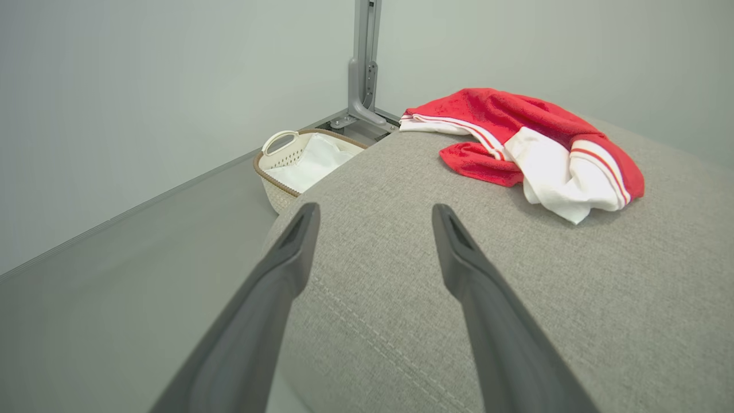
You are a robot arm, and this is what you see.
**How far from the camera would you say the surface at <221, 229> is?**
~568 mm.

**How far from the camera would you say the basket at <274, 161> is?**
~637 mm.

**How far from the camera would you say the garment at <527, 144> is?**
~252 mm.

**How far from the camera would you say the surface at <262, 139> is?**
~767 mm.

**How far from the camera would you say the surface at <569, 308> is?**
~186 mm.

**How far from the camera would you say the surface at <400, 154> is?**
~314 mm.

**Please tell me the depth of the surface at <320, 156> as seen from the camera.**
~719 mm.

